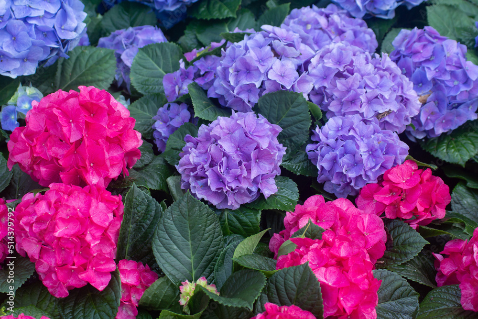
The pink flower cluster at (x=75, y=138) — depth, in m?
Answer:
0.636 meters, roughly.
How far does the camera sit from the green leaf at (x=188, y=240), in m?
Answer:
Maybe 0.658 meters.
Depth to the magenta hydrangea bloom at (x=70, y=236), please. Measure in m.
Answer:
About 0.594 meters from the camera.
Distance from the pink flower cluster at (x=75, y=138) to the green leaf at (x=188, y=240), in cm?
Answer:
That's roughly 19.2 centimeters.
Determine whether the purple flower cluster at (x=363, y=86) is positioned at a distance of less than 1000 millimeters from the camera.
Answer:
yes
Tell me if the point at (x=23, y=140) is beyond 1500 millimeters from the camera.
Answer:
no
